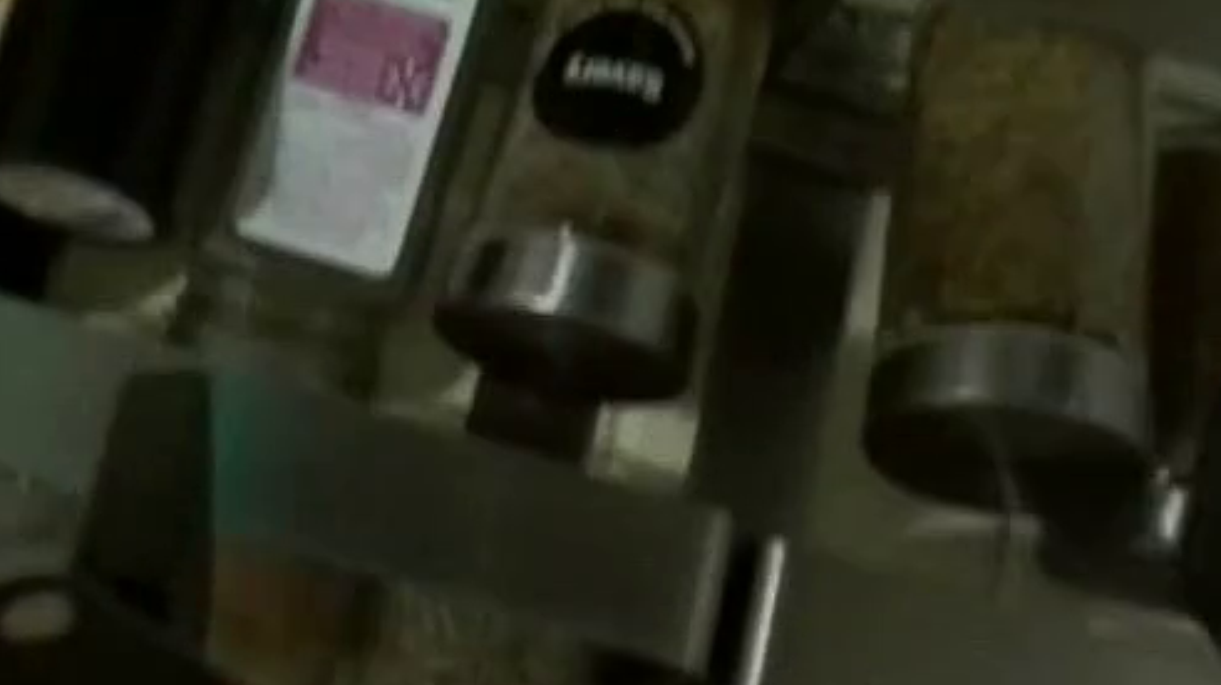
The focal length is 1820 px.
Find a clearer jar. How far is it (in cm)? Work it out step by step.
Pixel: (572, 301)
Opposite edges: (506, 133), (733, 190)
Size in the image = sqrt((733 - 506)**2 + (190 - 133)**2) = 234 px
Real size ~ 4.0 cm
Distance from the camera = focal length * real size / size in the image = 1820 * 4.0 / 234 = 31.1 cm
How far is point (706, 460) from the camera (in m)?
0.363
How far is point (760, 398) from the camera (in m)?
0.368
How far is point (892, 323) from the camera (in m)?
0.301
